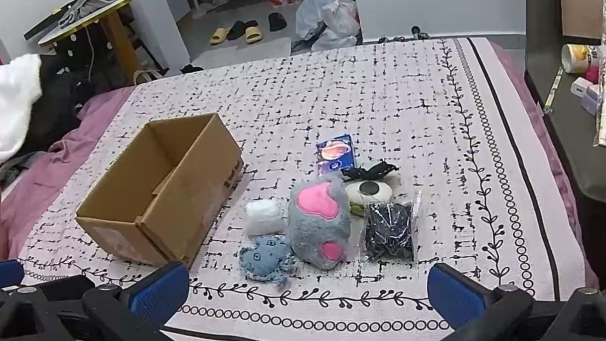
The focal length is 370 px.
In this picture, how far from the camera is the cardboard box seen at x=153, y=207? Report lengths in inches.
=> Around 15.4 inches.
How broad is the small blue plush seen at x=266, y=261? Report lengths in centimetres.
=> Around 6.4 centimetres.
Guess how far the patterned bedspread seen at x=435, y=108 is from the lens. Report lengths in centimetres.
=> Around 58.5 centimetres.
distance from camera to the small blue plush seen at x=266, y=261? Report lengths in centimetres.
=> Around 41.8 centimetres.
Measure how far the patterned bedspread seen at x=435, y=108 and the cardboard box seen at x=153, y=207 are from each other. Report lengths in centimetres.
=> Around 45.6 centimetres.
